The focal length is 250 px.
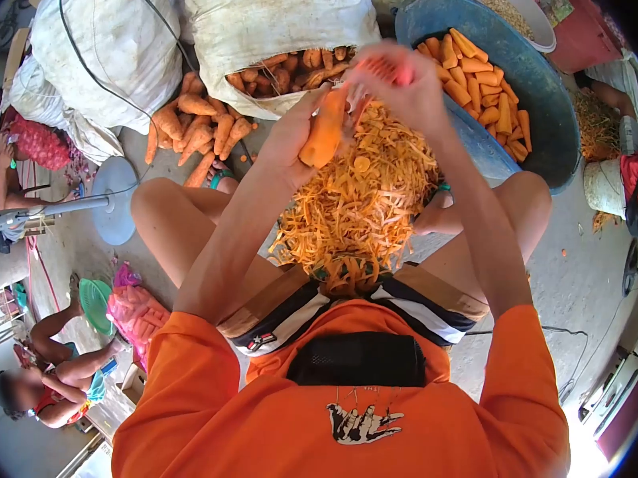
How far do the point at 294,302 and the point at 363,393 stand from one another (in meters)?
0.223

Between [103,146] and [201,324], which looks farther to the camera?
[103,146]

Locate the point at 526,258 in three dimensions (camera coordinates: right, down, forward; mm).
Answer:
(338, 31, 294)

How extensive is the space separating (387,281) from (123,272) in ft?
3.732

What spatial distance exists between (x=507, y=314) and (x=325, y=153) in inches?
11.66

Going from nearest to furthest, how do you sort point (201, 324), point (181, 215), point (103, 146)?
point (201, 324)
point (181, 215)
point (103, 146)

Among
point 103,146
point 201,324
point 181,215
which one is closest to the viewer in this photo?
point 201,324

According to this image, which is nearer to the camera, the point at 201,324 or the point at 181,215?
the point at 201,324

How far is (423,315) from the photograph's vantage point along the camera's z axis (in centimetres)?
37.4

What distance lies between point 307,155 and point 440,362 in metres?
0.385

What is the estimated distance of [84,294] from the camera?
0.875 metres

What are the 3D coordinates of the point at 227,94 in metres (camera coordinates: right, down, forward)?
(-0.261, -0.423, 0.594)

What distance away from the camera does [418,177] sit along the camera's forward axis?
69.6 cm

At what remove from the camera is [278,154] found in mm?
254

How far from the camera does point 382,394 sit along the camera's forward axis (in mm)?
234

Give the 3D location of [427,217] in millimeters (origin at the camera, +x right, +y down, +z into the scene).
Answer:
(333, -66, 705)

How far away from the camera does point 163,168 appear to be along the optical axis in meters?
0.808

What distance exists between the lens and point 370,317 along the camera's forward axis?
382 mm

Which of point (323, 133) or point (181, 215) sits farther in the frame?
point (181, 215)

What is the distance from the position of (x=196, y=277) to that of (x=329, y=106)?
261 millimetres

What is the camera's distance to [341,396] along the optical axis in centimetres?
22.9

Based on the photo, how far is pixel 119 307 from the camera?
0.787 metres

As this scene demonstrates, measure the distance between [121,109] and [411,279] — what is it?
89.0cm
